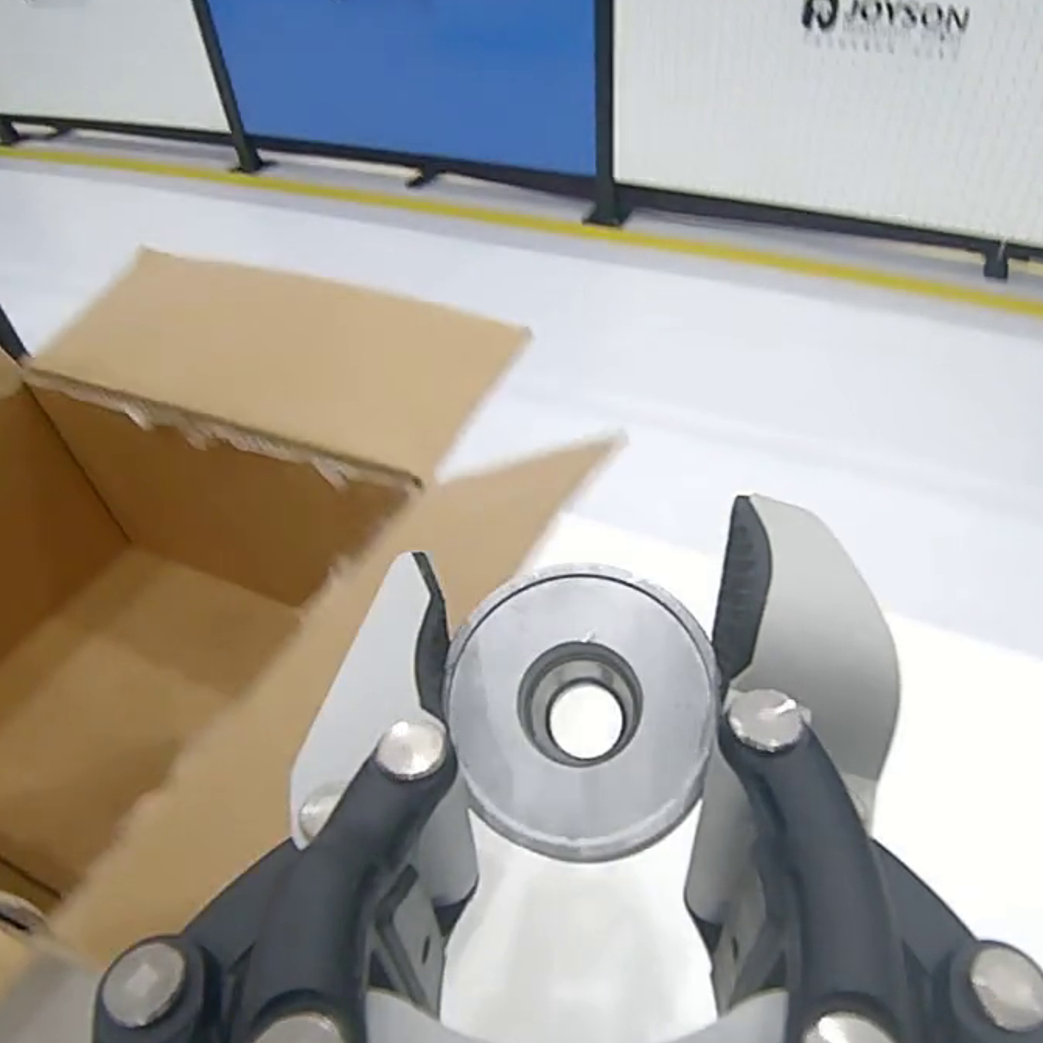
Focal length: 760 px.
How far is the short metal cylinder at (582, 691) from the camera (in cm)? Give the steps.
Actual size ≈ 4.2 cm
Endpoints: (565, 860), (595, 567)
Size in pixels = √((595 − 565)² + (860 − 567)²) = 295 px
Depth = focal length × actual size / size in pixels = 760 × 4.2 / 295 = 10.8 cm
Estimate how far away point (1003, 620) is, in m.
1.268
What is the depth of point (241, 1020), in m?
0.061
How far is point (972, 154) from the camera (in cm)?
209.1
